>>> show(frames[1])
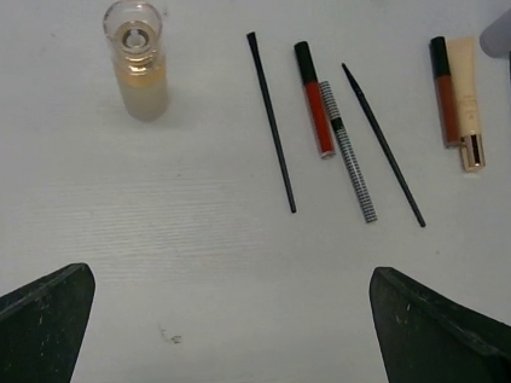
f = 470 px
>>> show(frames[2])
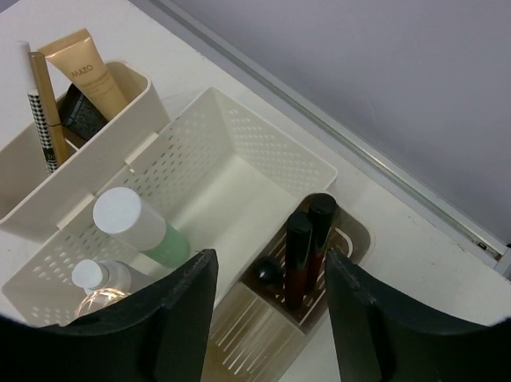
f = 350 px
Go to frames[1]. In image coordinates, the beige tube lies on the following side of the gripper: right.
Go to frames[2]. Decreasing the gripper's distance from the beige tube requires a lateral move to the left.
